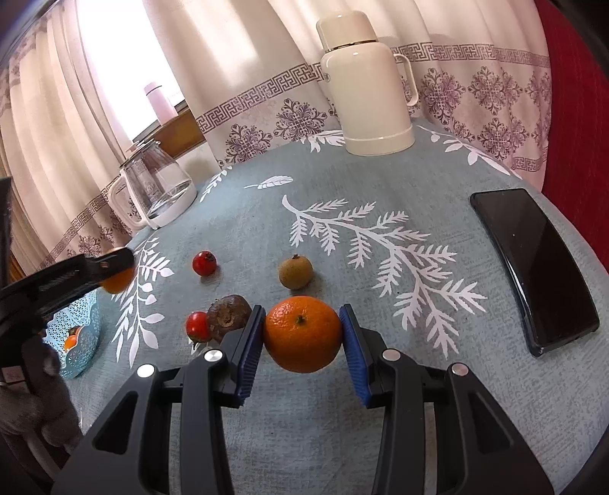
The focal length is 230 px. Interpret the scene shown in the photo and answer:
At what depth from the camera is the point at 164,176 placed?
18.49 inches

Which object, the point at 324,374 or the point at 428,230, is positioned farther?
the point at 428,230

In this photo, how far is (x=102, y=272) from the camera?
13.5 cm

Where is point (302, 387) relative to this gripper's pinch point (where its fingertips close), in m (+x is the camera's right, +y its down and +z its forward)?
(-0.001, 0.050, 0.002)

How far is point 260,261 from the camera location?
0.794 feet

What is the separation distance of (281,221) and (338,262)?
11.1 cm

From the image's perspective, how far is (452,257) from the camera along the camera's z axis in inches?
6.21

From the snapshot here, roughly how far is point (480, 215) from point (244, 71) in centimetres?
60.2

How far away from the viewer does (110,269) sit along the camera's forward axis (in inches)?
5.65

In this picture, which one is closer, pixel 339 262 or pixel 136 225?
pixel 339 262

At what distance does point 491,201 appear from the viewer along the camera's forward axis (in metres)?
0.169

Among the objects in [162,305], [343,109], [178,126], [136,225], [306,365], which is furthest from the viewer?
[178,126]

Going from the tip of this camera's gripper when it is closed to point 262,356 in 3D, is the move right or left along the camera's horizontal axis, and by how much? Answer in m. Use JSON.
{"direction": "left", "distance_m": 0.031}

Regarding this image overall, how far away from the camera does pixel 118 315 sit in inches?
11.02

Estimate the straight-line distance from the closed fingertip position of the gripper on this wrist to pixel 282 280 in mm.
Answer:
67

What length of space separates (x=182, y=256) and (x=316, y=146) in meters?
0.334

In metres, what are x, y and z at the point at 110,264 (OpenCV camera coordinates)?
(-0.155, 0.011, 0.142)

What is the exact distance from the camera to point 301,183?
0.337 m

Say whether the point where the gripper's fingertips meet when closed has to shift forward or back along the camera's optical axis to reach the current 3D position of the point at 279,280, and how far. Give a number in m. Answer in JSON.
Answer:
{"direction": "forward", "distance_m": 0.083}

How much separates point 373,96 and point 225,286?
0.326 metres

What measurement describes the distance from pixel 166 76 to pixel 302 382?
0.967m

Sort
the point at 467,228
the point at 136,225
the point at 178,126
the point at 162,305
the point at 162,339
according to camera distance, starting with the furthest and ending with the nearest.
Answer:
the point at 178,126
the point at 136,225
the point at 162,305
the point at 162,339
the point at 467,228

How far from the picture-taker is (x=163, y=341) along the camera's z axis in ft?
0.671

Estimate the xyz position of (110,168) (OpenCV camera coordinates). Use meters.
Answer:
(-0.643, -0.276, 0.551)

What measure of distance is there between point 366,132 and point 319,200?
15.1 cm

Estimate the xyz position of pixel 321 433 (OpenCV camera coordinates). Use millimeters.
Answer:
(11, 104, 104)

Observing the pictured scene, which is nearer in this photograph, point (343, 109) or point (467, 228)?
point (467, 228)
